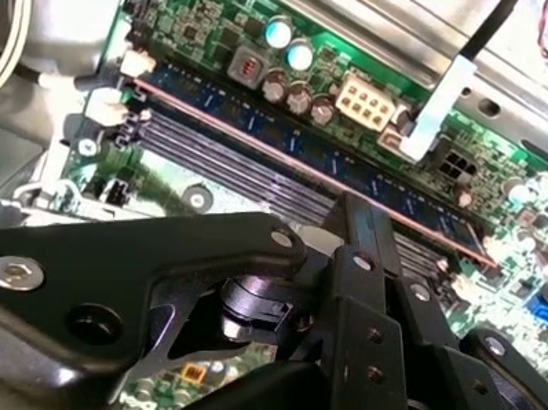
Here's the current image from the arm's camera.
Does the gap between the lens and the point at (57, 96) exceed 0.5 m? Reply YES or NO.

NO

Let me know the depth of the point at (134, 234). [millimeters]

93

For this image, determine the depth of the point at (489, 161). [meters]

0.205

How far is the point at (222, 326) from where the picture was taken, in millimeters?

107

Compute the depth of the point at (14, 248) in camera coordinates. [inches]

3.1

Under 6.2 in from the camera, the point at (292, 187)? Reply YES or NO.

NO

